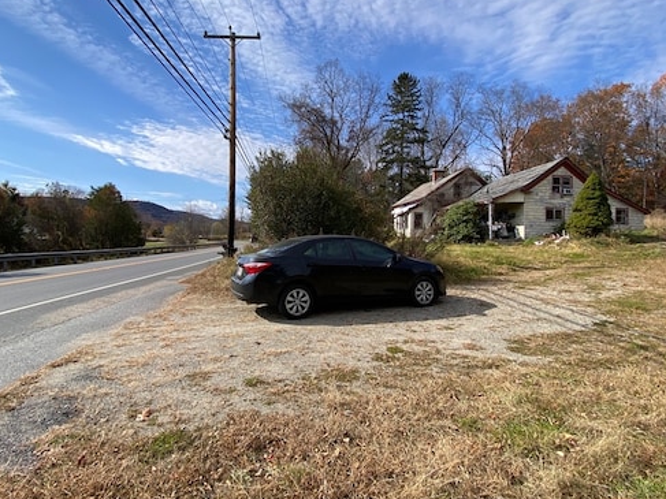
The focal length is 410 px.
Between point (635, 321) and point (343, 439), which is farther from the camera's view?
point (635, 321)

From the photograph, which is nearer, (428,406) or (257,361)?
(428,406)

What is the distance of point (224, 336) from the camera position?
596cm

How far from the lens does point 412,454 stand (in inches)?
111

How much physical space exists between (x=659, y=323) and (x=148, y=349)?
7.69 metres

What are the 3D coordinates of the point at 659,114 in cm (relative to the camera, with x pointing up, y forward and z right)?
(1489, 4526, 3560)

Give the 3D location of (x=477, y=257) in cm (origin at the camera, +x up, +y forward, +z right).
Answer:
(-28, 1658, 573)

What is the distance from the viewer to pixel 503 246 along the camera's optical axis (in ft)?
77.1

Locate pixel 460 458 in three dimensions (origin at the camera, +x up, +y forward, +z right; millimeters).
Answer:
(-1324, 2749, 805)

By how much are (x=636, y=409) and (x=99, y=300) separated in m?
10.2

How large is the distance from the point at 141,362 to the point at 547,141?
170 feet

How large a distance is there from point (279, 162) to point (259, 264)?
6.99m

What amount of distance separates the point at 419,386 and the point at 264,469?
1885mm

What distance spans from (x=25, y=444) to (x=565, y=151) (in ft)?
176

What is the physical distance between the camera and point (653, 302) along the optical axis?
332 inches

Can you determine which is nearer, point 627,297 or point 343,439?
point 343,439

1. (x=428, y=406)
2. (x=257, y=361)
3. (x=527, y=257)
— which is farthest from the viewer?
(x=527, y=257)

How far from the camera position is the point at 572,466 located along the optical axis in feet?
8.77

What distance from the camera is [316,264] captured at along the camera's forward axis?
734 cm

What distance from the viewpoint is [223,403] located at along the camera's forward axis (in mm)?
3654

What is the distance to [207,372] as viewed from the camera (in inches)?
175

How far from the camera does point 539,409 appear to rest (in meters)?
3.50

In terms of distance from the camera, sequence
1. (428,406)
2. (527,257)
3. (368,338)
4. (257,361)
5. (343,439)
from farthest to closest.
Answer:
1. (527,257)
2. (368,338)
3. (257,361)
4. (428,406)
5. (343,439)
